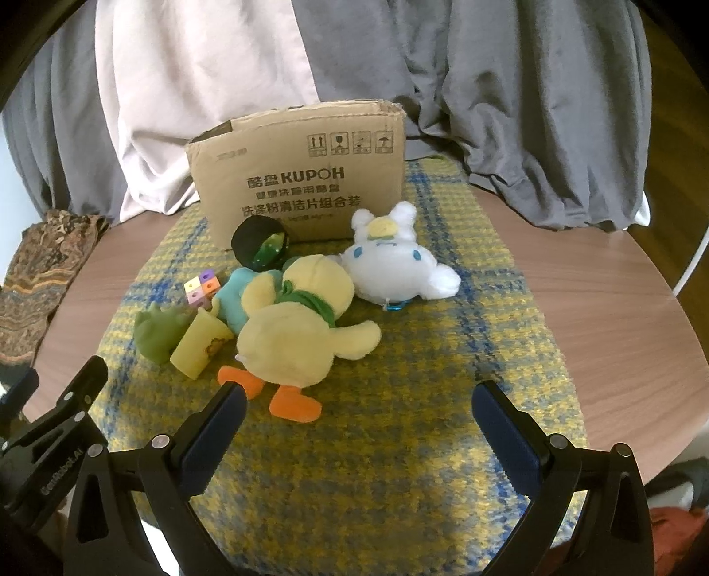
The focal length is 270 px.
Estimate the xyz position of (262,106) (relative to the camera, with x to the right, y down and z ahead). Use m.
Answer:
(-0.179, -0.370, 0.389)

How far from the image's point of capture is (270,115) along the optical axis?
12.27 inches

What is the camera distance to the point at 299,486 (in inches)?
6.04

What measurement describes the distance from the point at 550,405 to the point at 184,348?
312mm

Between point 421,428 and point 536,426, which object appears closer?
point 536,426

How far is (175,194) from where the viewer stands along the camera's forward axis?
1.382ft

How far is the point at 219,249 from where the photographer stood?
1.095 feet

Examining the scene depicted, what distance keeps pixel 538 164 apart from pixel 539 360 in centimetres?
37.9

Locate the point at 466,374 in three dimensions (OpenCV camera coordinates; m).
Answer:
(0.086, 0.056, 0.203)

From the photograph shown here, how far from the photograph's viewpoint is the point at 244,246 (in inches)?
10.16

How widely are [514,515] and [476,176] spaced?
0.517 metres

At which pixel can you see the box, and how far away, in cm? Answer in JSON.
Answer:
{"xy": [301, 173], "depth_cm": 25.3}

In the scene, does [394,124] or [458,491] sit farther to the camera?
[394,124]

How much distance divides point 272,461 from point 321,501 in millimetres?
45

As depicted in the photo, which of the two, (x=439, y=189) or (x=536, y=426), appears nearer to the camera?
(x=536, y=426)

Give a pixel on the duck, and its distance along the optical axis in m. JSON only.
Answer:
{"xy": [297, 336], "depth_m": 0.179}

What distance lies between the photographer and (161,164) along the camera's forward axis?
0.385m

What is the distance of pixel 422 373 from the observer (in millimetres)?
208

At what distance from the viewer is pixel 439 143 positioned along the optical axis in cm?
49.8
